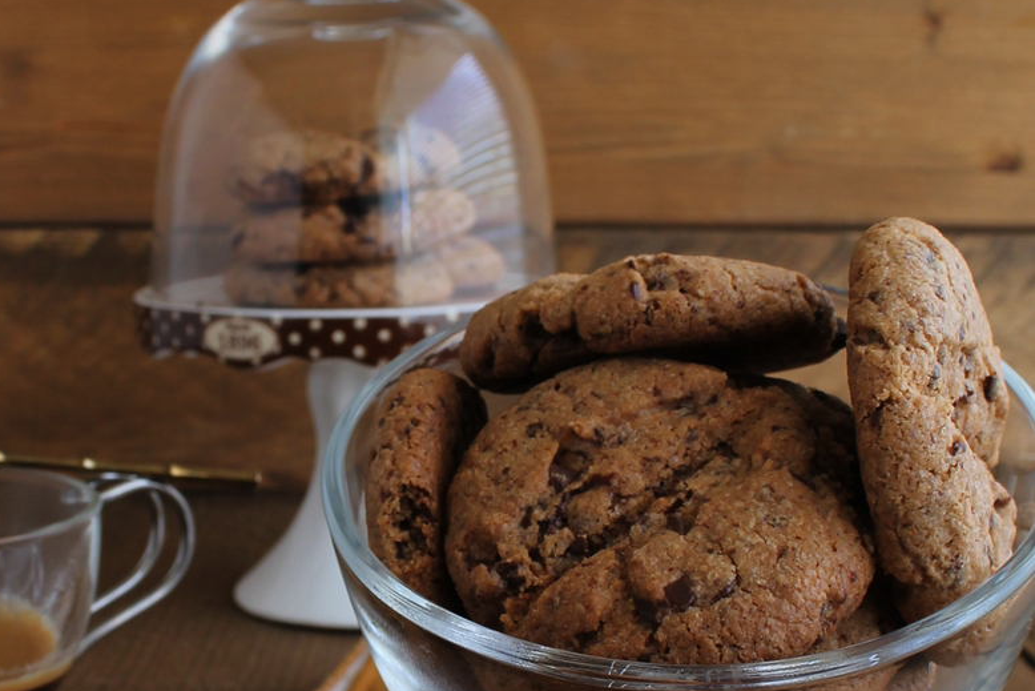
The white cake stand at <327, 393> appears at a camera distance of 22 in.
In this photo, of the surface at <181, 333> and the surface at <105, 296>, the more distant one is the surface at <105, 296>.
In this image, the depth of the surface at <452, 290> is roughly 21 in.
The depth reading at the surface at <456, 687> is 14 in.
